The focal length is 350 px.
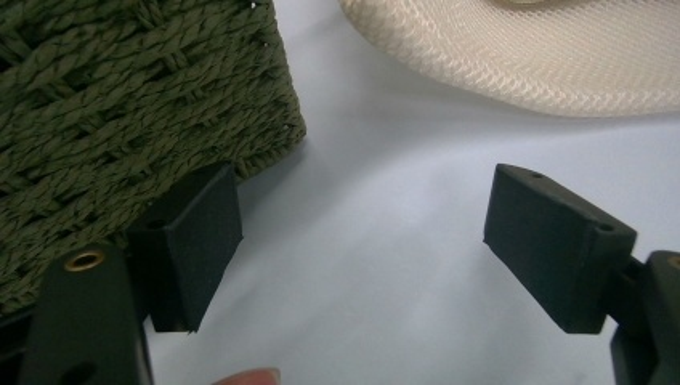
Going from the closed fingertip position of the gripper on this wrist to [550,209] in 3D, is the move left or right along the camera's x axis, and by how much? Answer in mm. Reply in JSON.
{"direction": "right", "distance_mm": 36}

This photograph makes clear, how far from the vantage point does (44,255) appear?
10.6 cm

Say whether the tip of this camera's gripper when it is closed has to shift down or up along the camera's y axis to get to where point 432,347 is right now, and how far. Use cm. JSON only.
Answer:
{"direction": "down", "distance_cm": 4.6}

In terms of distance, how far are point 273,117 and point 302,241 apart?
1.76 inches

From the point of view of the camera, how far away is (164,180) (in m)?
0.112

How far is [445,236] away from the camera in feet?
0.409

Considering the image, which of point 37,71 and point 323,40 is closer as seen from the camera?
point 37,71

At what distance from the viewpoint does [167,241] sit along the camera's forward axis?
6.8 cm

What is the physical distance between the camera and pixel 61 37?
70 millimetres

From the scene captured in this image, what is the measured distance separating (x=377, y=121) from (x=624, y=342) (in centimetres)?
11.0

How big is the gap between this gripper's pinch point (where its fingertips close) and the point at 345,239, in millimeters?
22

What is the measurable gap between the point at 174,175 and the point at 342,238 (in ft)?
0.198

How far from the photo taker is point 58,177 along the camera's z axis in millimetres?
91

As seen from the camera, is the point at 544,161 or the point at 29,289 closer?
the point at 29,289

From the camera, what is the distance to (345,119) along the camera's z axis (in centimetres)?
15.0

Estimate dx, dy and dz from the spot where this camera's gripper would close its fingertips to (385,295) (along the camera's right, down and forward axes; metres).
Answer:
(0.005, 0.032, 0.004)

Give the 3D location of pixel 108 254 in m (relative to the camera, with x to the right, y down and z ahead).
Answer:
(-0.047, 0.012, 0.070)

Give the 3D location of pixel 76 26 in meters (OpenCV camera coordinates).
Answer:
(-0.053, -0.034, 0.070)

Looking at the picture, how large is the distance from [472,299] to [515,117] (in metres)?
0.080

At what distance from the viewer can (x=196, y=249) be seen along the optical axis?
7.7 centimetres

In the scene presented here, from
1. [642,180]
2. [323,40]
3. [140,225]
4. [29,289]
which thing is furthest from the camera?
[323,40]

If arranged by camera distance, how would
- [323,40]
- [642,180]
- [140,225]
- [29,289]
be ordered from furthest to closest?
[323,40] > [642,180] > [29,289] > [140,225]

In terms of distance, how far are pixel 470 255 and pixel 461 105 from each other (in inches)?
2.65

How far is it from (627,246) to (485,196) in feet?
0.217

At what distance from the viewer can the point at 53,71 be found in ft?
0.238

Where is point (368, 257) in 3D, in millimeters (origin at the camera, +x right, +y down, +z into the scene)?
(10, 23, 122)

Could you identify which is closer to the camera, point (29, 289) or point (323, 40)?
point (29, 289)
